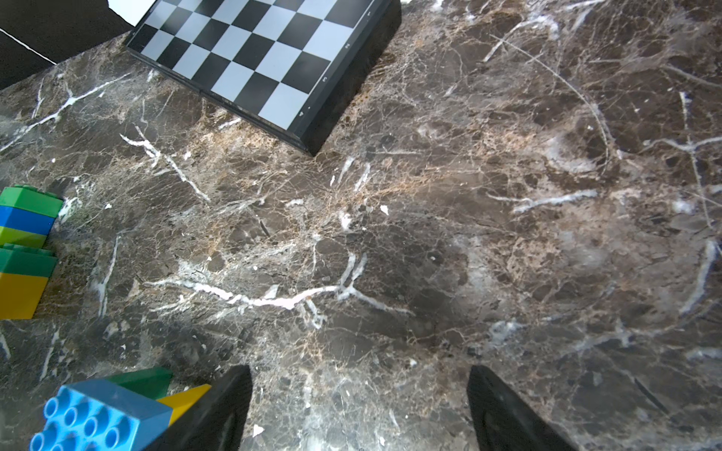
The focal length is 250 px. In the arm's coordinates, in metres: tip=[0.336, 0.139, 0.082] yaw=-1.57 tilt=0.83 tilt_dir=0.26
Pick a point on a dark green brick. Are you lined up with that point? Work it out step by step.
Dark green brick: pixel (144, 380)
Where the gripper would land, going straight down: (389, 355)
Offset right in the image ≈ -0.170 m
Offset up in the image ≈ -0.019 m
Image right, in the arm's axes = (cos(yaw), sin(yaw)) = (cos(-1.57), sin(-1.57)) = (0.001, -1.000)
Image up, in the arm's axes = (-sin(yaw), cos(yaw)) = (1.000, 0.001)
Move = offset right · image right + offset up · image up = -0.170 · (0.001, -1.000) + (-0.019) · (1.000, 0.001) = (-0.019, 0.170) m
Target = tip + move = (0.336, 0.139) + (-0.019, 0.170) = (0.317, 0.309) m
Distance to move = √((-0.019)² + 0.170²) = 0.171 m
Lined up (within 0.02 m)? 0.171 ≥ 0.02, so no
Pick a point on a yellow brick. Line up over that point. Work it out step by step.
Yellow brick: pixel (185, 395)
Where the gripper would land, going straight down: (389, 355)
Offset right in the image ≈ -0.136 m
Offset up in the image ≈ -0.027 m
Image right, in the arm's axes = (cos(yaw), sin(yaw)) = (cos(-1.57), sin(-1.57)) = (0.001, -1.000)
Image up, in the arm's axes = (-sin(yaw), cos(yaw)) = (1.000, 0.001)
Move = offset right · image right + offset up · image up = -0.136 · (0.001, -1.000) + (-0.027) · (1.000, 0.001) = (-0.027, 0.136) m
Target = tip + move = (0.336, 0.139) + (-0.027, 0.136) = (0.309, 0.275) m
Distance to move = √((-0.027)² + 0.136²) = 0.139 m
Lined up before moving (within 0.02 m)? 0.139 ≥ 0.02, so no
